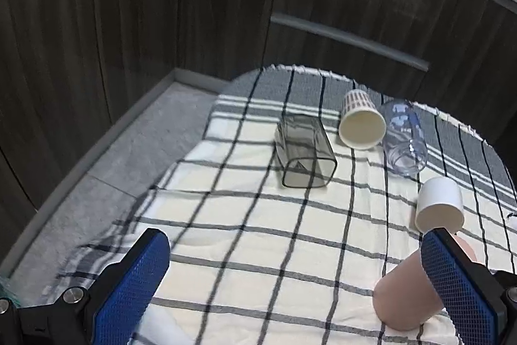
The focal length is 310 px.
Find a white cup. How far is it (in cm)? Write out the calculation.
Location: (361, 128)
Endpoints: (341, 116), (385, 124)
Size in the image = √((385 - 341)² + (124 - 116)²) = 45 px
Actual size ≈ 7.1 cm
Depth = focal length × actual size / size in the image = 310 × 7.1 / 45 = 48.9 cm
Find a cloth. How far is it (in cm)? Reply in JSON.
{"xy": [261, 344], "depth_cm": 24.5}
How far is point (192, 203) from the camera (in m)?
0.35
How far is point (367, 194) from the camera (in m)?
0.42
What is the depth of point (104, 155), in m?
0.94
